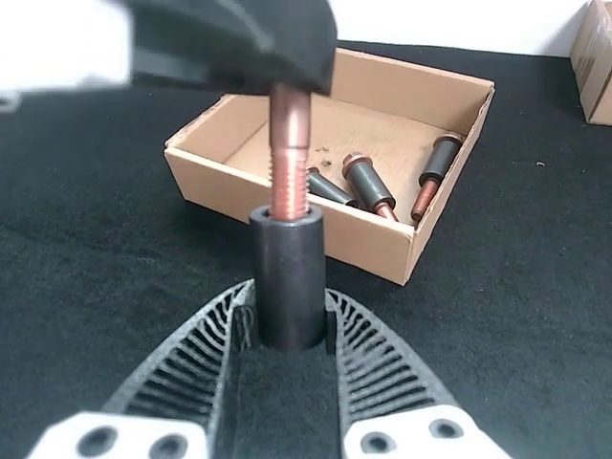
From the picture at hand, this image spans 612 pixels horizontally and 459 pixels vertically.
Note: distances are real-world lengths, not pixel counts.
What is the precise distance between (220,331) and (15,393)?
17.1cm

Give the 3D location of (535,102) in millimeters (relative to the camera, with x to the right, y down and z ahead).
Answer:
(187, -97, 351)

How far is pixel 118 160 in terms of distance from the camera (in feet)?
1.127

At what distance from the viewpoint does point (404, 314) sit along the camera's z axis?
0.226 m

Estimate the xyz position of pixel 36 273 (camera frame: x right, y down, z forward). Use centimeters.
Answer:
(-16.2, 3.1, 26.7)

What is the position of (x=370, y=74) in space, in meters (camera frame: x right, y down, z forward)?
(0.052, -0.114, 0.332)

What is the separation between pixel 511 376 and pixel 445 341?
31 millimetres

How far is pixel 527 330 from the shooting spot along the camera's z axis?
0.214 m

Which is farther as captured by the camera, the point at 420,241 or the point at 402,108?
the point at 402,108

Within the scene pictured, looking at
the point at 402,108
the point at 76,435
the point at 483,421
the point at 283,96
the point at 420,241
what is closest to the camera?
the point at 76,435

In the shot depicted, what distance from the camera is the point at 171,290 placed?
249 millimetres

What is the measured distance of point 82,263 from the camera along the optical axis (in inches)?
10.62

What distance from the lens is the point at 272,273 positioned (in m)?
0.112

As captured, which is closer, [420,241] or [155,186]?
[420,241]

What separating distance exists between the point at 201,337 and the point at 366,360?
0.129 ft

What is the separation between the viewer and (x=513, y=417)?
18.7 cm

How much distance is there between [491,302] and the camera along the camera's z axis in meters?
0.226

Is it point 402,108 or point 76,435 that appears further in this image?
point 402,108

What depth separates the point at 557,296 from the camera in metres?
0.225

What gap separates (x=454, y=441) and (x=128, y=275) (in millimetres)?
226

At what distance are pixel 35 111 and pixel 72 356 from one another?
285 mm

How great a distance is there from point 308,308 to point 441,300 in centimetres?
13.6

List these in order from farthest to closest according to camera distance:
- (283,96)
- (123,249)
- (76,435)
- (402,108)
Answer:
(402,108)
(123,249)
(283,96)
(76,435)
